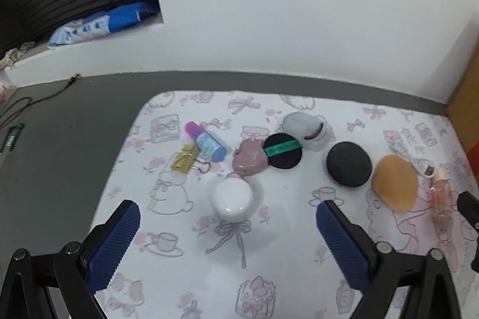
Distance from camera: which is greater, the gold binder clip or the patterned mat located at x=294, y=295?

The gold binder clip.

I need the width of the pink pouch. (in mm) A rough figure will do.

33 mm.

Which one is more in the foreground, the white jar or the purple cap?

The white jar.

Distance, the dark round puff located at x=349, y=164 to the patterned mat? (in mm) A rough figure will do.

139 mm.

